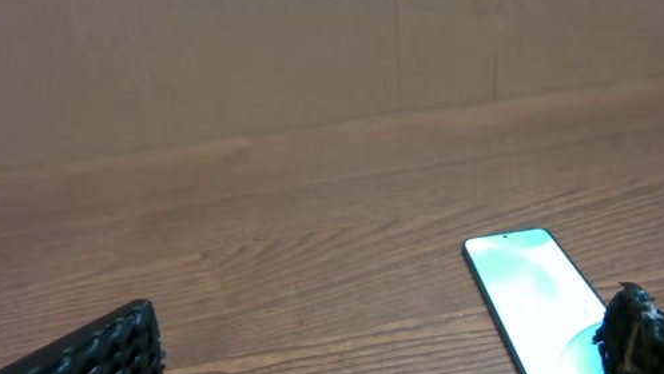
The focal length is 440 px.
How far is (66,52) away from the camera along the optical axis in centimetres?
54.3

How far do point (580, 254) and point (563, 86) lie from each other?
0.384 metres

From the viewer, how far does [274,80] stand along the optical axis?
0.582 m

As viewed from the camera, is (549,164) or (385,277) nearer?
(385,277)

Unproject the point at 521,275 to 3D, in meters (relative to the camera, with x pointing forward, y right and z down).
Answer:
(0.314, 0.142, 0.066)

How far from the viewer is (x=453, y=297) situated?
319mm

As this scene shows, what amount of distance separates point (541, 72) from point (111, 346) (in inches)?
26.09

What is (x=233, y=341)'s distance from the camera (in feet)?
1.031

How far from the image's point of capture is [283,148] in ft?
1.864

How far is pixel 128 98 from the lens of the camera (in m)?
0.576

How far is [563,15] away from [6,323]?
0.703 meters

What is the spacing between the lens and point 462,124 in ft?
1.856

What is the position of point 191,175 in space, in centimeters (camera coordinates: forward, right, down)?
(53.3, -16.5, -1.4)

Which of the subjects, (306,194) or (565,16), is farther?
(565,16)

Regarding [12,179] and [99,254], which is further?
[12,179]

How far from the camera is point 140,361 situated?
0.300 ft

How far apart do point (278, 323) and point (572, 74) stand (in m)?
0.563

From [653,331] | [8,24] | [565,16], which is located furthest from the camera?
[565,16]

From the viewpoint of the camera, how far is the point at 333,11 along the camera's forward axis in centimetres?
54.5

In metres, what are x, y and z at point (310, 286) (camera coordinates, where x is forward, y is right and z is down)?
(0.350, -0.016, 0.078)

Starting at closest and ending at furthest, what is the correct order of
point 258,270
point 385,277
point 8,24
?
point 385,277 < point 258,270 < point 8,24

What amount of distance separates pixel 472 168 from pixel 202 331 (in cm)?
31.3

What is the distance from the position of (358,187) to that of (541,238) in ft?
0.631
